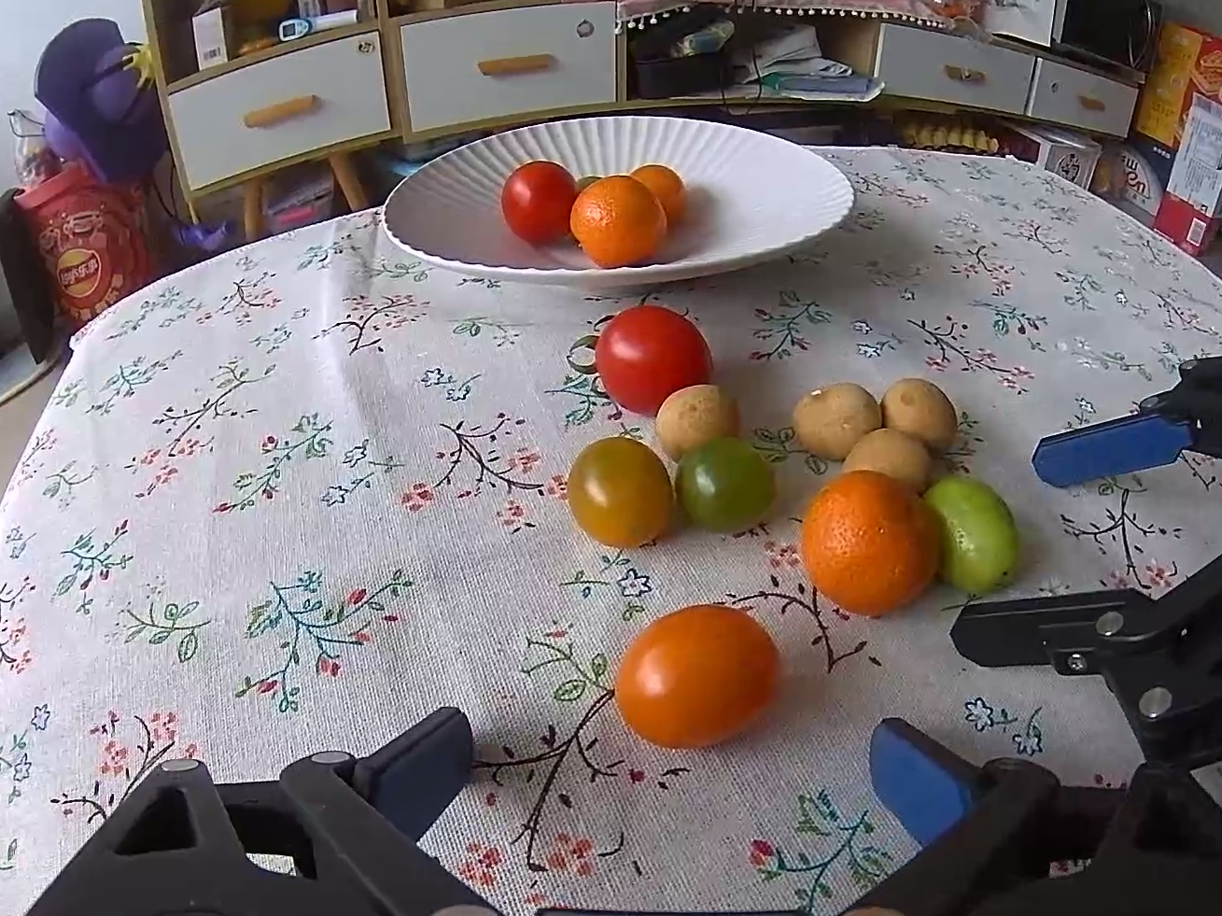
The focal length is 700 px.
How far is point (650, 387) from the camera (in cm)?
20.7
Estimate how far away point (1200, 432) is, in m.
0.160
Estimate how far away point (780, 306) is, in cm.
26.9
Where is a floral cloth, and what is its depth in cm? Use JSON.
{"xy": [284, 523], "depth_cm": 19.2}
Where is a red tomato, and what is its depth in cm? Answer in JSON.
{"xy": [539, 194], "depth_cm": 26.0}
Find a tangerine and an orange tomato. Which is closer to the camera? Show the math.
Tangerine: at (870, 540), depth ≈ 15.7 cm
Orange tomato: at (694, 679), depth ≈ 13.3 cm
Compare the depths: 13.3 < 15.7
Closer to the camera: orange tomato
